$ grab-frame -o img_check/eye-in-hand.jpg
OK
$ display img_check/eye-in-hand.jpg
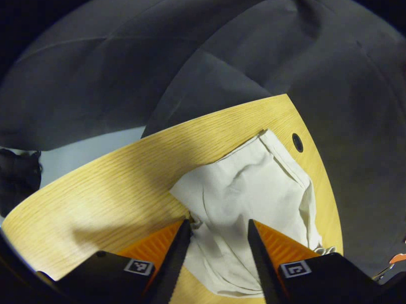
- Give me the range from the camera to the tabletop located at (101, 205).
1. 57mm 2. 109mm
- 2.
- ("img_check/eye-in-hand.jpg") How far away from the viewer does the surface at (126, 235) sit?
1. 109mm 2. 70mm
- 1.
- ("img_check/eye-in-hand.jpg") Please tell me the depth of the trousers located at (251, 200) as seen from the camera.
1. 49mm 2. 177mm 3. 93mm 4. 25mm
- 2.
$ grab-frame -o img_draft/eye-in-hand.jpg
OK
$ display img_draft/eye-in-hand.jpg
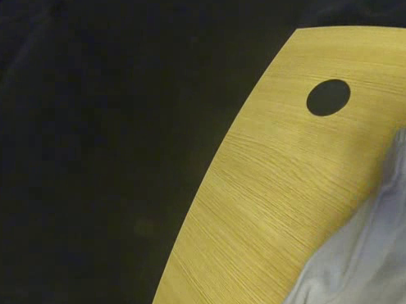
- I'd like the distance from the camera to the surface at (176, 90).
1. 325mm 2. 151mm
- 1.
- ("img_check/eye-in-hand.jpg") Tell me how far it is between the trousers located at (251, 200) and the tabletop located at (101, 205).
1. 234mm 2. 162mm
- 2.
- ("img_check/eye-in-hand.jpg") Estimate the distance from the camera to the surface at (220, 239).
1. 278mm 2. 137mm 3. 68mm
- 2.
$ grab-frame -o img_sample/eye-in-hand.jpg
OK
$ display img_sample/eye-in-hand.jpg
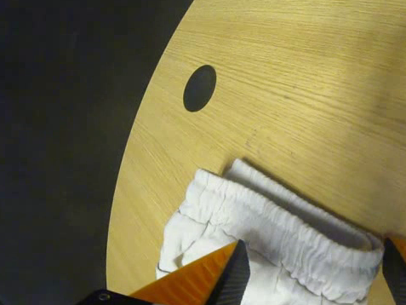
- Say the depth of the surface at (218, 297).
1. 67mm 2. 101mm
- 2.
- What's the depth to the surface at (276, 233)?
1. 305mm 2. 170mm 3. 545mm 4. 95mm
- 2.
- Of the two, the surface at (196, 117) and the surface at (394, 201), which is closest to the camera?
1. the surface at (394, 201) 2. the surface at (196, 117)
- 1.
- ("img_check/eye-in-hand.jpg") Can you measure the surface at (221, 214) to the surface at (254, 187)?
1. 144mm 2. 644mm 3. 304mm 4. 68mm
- 4.
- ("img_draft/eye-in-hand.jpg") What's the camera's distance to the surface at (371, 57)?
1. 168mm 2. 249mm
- 2.
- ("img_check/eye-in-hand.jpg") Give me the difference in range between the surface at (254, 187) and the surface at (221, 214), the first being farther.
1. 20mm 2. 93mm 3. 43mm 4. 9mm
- 3.
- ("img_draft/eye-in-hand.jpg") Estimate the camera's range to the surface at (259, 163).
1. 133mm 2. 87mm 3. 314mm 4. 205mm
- 3.
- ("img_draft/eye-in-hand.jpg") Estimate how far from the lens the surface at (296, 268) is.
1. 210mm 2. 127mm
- 1.
